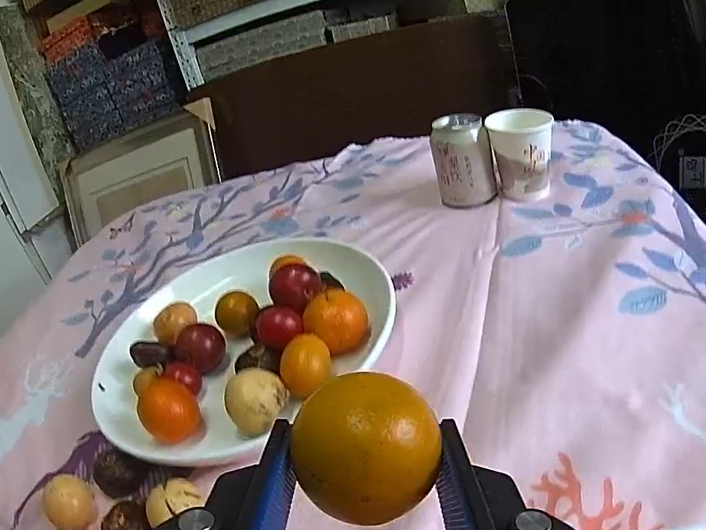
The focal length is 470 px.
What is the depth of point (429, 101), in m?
1.162
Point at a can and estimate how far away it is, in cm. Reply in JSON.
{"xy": [460, 138], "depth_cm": 45.5}
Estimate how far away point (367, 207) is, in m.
0.551
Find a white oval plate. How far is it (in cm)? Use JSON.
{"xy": [246, 266], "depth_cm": 45.6}
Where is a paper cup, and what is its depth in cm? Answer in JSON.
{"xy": [519, 135], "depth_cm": 42.5}
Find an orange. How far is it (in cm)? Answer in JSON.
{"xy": [365, 436], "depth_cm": 9.9}
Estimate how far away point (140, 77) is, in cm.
130.1
